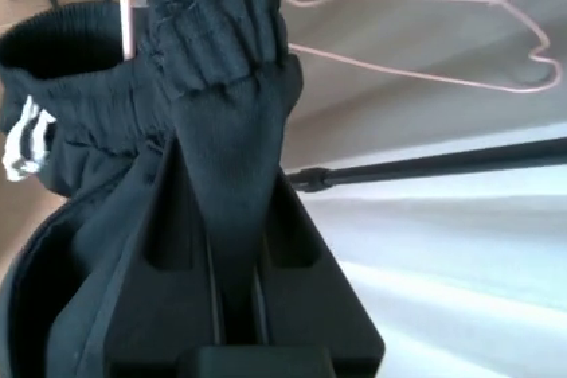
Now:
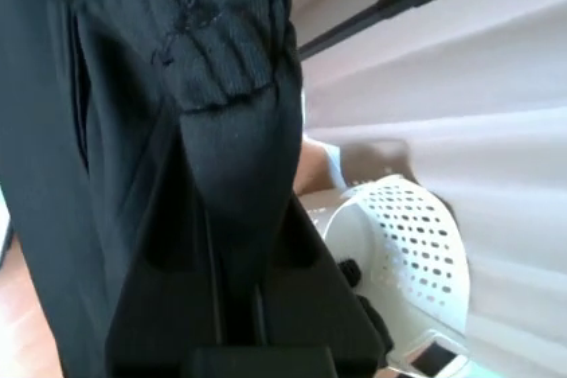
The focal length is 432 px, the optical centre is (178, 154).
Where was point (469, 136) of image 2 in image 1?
[367, 281]
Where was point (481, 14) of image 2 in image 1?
[382, 187]
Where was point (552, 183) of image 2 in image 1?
[420, 337]
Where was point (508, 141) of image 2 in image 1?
[393, 294]
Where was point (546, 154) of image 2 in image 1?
[416, 311]
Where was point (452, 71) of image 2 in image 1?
[358, 225]
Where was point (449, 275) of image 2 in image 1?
out of view
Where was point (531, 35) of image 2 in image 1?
[410, 217]
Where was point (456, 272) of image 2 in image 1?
out of view
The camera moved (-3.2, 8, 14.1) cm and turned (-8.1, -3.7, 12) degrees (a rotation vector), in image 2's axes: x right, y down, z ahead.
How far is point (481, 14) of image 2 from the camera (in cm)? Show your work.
Same point in image 1: (382, 187)
Lens distortion: too large to triangulate
Depth ≈ 65.9 cm
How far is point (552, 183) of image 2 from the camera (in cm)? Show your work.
Same point in image 1: (420, 337)
Lens distortion: too large to triangulate
Depth ≈ 66.7 cm
